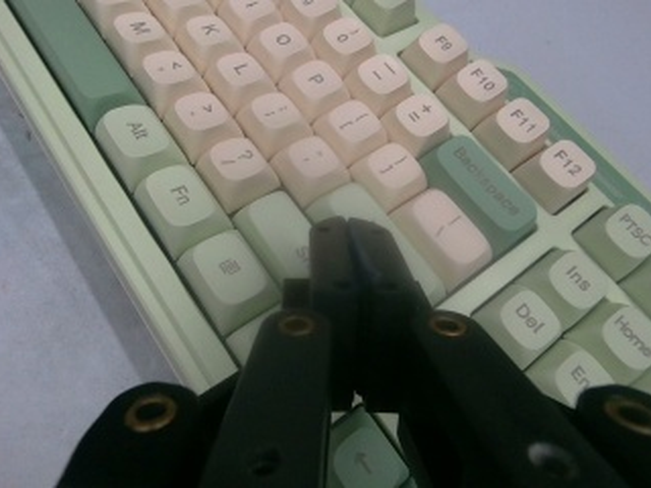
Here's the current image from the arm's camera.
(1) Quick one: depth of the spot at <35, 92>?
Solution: Approx. 0.125 m.
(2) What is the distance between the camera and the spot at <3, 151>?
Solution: Approx. 0.136 m.
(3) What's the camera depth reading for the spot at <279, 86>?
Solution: Approx. 0.140 m.
